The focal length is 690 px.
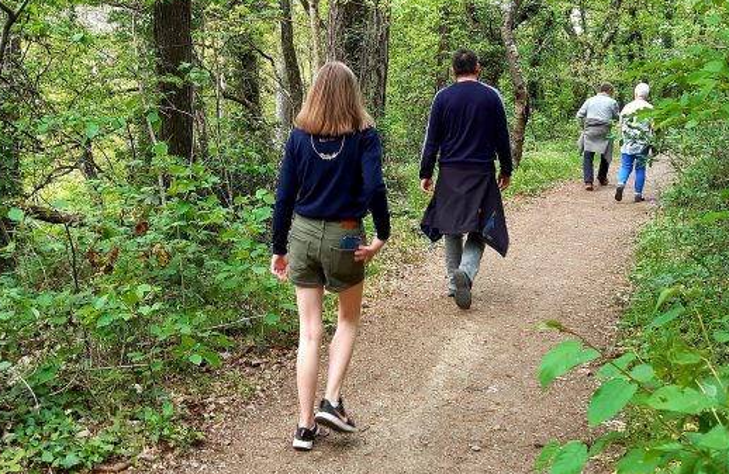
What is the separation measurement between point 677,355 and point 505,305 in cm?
483

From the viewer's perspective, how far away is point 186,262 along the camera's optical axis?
566cm

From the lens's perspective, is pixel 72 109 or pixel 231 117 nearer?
pixel 72 109

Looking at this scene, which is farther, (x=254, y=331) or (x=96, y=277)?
(x=254, y=331)

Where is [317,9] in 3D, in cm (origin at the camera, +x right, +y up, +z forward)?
(-56, 273, 810)

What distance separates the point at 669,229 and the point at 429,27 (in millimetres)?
9622

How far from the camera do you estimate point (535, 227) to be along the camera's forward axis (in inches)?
388

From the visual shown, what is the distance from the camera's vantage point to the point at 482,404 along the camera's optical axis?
4.77 m

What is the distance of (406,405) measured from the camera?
479cm

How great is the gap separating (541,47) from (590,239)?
12.7 metres

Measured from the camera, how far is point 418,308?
6.61 metres

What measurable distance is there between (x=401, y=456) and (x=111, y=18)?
6220mm

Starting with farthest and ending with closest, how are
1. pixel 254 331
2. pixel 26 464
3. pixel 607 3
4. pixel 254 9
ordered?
1. pixel 607 3
2. pixel 254 9
3. pixel 254 331
4. pixel 26 464

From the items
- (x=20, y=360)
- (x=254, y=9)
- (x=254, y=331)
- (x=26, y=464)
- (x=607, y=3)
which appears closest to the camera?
(x=26, y=464)

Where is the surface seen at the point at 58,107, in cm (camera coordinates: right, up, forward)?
(-298, 127, 683)

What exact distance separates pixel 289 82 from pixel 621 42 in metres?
20.5

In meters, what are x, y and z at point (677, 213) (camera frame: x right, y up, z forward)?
(4.16, 0.32, 8.88)

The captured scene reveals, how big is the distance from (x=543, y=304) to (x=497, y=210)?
114 centimetres

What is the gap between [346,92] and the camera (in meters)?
4.00

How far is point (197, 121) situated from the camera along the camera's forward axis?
25.4 ft

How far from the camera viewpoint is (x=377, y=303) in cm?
687

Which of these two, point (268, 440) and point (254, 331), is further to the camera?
point (254, 331)

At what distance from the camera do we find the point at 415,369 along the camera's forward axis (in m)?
5.31
